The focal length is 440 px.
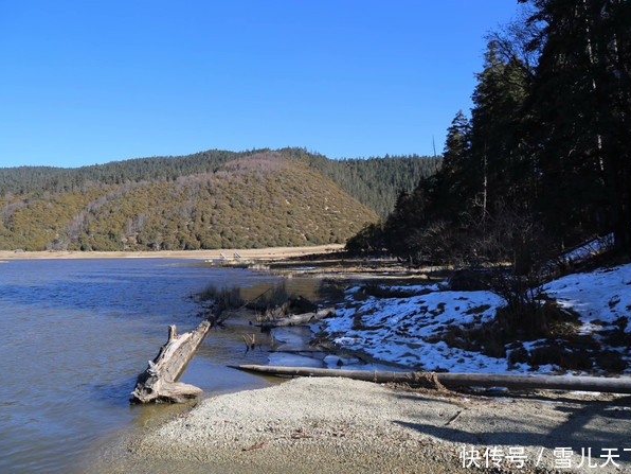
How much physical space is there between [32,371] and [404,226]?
38196 mm

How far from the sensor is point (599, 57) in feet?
48.9

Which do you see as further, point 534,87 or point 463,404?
point 534,87

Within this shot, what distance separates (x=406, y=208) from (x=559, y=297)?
124 ft

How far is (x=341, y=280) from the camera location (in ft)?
101

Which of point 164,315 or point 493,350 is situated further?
point 164,315

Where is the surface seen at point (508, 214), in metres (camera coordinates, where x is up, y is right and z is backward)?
(0.59, 5.19, -11.68)

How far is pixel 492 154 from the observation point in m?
19.4

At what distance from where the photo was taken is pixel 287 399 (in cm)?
750

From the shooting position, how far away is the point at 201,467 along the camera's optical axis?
207 inches

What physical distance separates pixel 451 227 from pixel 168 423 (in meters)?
30.2

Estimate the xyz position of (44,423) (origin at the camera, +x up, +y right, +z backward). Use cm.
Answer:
(-307, -445, -723)

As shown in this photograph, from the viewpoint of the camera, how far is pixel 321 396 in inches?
298

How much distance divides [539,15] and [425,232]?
19.6 metres

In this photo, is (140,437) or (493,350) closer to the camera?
(140,437)

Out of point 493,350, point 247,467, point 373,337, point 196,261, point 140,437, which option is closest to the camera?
point 247,467

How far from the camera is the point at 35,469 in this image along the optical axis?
5.66 metres

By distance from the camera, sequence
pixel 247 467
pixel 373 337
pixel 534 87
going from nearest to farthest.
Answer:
pixel 247 467
pixel 373 337
pixel 534 87

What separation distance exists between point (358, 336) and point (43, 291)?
27003mm

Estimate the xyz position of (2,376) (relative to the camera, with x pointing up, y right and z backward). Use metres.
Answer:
(-3.18, -7.11, -9.99)

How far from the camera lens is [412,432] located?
5812 millimetres

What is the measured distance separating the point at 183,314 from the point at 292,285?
11277 millimetres

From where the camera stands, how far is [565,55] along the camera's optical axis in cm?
1617
